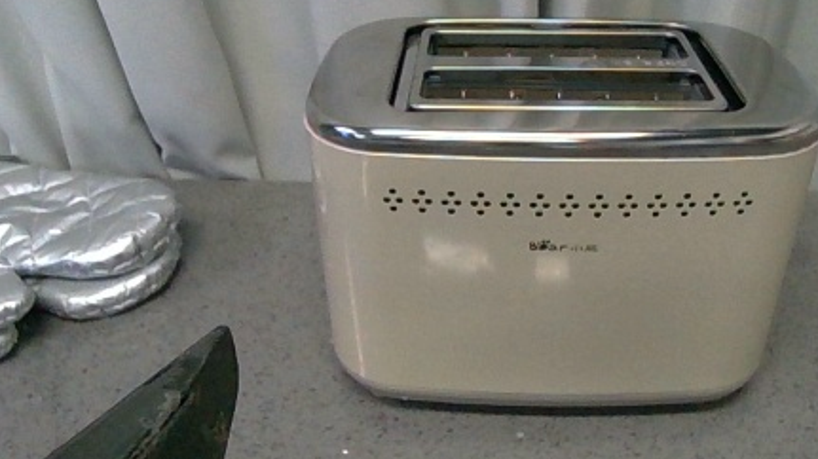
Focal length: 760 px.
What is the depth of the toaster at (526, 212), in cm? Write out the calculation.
Physical size ~ 23.0 cm
Edge pixels: (317, 212), (799, 212)
Size in pixels = 799 - 317 = 482 px
Depth = focal length * physical size / size in pixels = 760 * 23.0 / 482 = 36.3 cm
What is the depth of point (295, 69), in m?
0.619
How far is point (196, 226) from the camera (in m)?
0.579
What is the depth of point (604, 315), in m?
0.376
